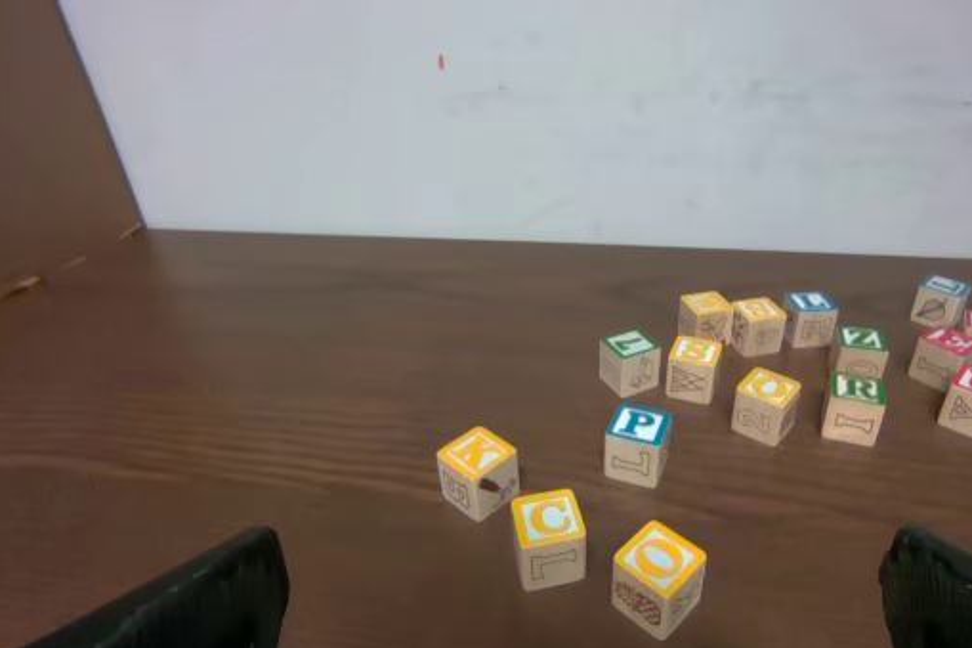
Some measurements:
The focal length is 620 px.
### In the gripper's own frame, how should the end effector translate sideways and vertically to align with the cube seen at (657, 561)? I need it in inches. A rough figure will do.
right: 1 inch; down: 5 inches

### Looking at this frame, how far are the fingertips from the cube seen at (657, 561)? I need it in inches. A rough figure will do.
approximately 7 inches

